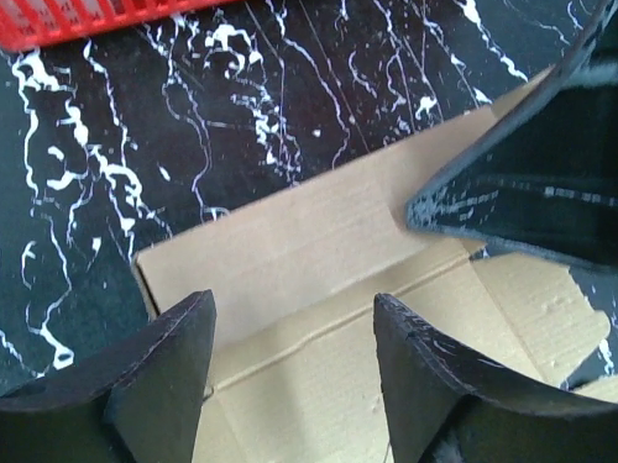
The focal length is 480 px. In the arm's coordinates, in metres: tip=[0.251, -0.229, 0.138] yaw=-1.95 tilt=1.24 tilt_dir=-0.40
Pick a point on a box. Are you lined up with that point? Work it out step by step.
Box: pixel (292, 448)
Where the gripper would land if lowered straight down: (273, 361)
Offset right in the image: about 0.011 m
Offset up in the image: about -0.045 m
Image right, in the arm's axes = (cos(yaw), sin(yaw)) = (cos(-1.95), sin(-1.95)) = (-0.370, -0.929)
Image up, in the arm's axes = (-sin(yaw), cos(yaw)) = (0.929, -0.370)
Move = offset right * image right + offset up * image up = 0.011 * (-0.370, -0.929) + (-0.045) * (0.929, -0.370) = (-0.046, 0.006) m
Target = tip + move = (0.251, -0.229) + (-0.046, 0.006) = (0.205, -0.223) m
Distance to move = sqrt((-0.046)^2 + 0.006^2) = 0.046 m
Lined up (within 0.02 m)? 0.046 >= 0.02, so no
